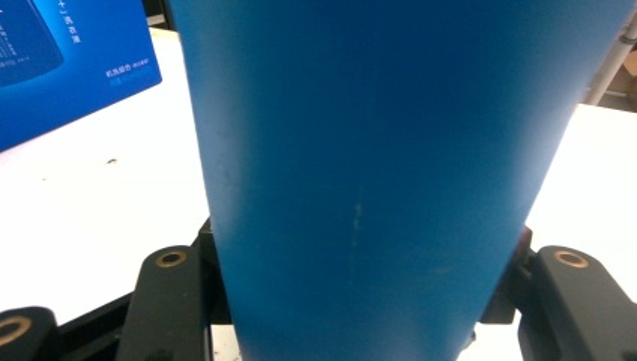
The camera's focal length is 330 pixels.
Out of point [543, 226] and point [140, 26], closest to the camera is point [543, 226].
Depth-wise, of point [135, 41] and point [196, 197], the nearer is point [196, 197].
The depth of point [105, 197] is 214 mm.
